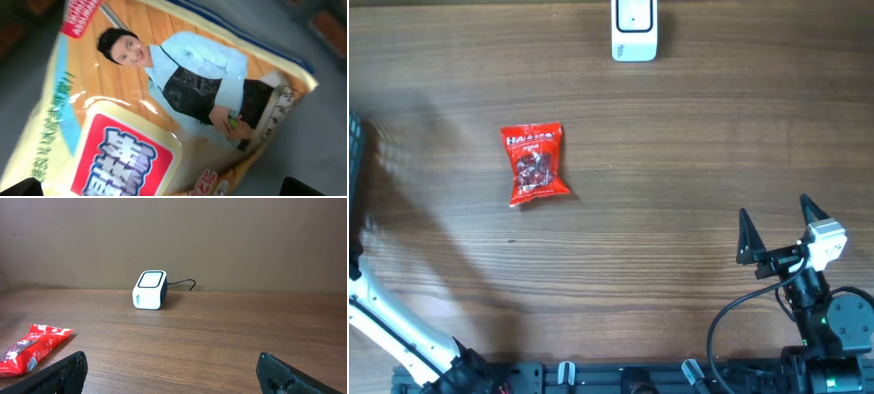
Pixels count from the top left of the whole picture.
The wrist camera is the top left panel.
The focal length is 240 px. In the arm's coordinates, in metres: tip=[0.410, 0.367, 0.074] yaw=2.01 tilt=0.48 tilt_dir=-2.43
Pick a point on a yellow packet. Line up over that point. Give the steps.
Yellow packet: pixel (168, 105)
Going straight down, the gripper lands at: (170, 161)
Error right in the picture: about 0.001 m
Error up in the picture: about 0.034 m
Picture right, in the arm's axes = (cos(yaw), sin(yaw)) = (cos(2.01), sin(2.01)) = (-0.425, 0.905)
Picture up, in the arm's axes = (-sin(yaw), cos(yaw)) = (-0.905, -0.425)
Move = error right * picture right + error up * picture up = 0.001 * (-0.425, 0.905) + 0.034 * (-0.905, -0.425) = (-0.031, -0.014) m
Target = tip + move = (0.410, 0.367) + (-0.031, -0.014) = (0.379, 0.353) m
Length of the move = sqrt((-0.031)^2 + (-0.014)^2) = 0.034 m
Lined up before the move (within 0.02 m)? 0.034 >= 0.02, so no
